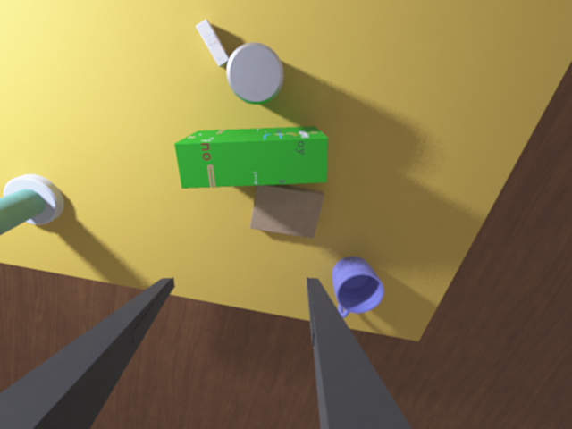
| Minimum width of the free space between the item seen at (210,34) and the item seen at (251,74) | 1.1 cm |
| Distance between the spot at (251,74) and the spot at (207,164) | 12.9 cm |
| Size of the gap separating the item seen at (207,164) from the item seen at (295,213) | 3.0 cm |
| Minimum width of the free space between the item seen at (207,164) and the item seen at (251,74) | 4.2 cm |
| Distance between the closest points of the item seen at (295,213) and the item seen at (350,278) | 8.4 cm |
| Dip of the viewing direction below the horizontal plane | 68° |
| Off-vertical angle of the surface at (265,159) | 90° |
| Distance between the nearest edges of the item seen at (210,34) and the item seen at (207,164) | 9.5 cm |
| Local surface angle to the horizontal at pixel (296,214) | 0° |
